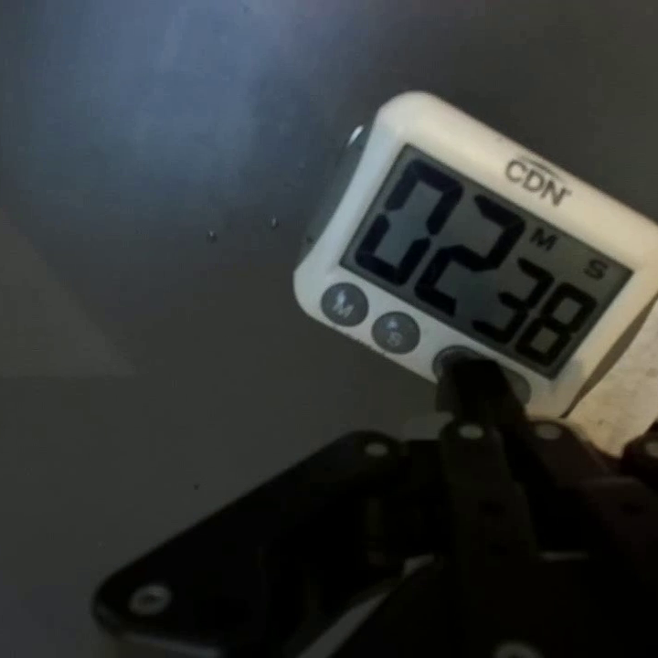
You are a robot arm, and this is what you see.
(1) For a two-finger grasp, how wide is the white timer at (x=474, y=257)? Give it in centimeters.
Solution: About 8.0 cm, judging by the image.
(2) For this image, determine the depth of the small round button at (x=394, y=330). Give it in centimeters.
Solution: Looks like 16.9 cm.
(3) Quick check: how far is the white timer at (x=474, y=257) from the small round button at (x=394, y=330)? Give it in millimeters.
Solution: 27 mm
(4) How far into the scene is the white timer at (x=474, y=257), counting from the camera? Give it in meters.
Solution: I'd say 0.163 m.
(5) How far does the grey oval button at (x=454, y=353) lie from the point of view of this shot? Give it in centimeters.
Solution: It's roughly 16.8 cm from the lens.
